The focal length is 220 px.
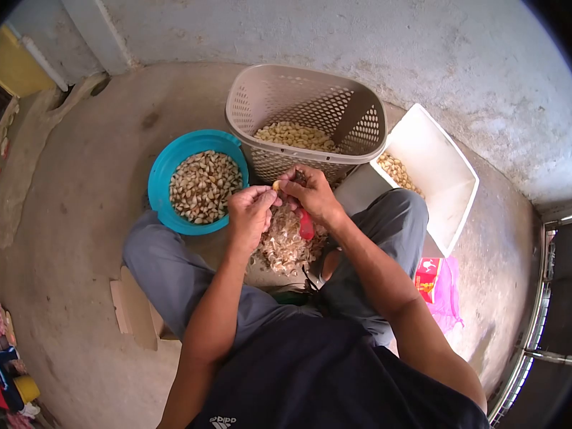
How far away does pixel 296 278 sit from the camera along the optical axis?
2.850ft

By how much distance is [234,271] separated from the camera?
0.363 metres

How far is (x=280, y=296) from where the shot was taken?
1.830ft

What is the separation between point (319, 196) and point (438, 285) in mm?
715

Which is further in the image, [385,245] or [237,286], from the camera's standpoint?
[385,245]

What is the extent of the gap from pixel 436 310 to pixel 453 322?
0.130m

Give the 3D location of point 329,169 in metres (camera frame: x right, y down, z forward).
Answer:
(0.128, -0.132, 0.631)

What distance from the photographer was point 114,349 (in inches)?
28.98

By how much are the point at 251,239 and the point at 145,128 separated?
1015 mm

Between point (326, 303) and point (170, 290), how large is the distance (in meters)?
0.325

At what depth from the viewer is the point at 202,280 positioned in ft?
1.279

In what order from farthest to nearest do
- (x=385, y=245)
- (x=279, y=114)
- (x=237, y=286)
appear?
(x=279, y=114) > (x=385, y=245) > (x=237, y=286)

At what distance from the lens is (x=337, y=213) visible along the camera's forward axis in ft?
1.261

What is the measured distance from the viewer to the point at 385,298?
35.3cm

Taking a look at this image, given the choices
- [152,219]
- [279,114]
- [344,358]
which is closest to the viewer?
[344,358]

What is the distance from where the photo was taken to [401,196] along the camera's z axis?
44.7cm

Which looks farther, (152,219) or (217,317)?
(152,219)

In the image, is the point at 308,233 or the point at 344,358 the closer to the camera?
the point at 344,358

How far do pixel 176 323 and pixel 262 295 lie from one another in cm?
20.4

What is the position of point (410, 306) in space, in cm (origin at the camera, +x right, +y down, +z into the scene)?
(23.0, 16.2, 32.6)

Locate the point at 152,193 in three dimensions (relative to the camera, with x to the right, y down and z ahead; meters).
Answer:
(-0.495, -0.085, 0.705)

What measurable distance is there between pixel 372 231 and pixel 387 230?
0.132 feet

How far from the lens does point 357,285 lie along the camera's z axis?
43.2 cm
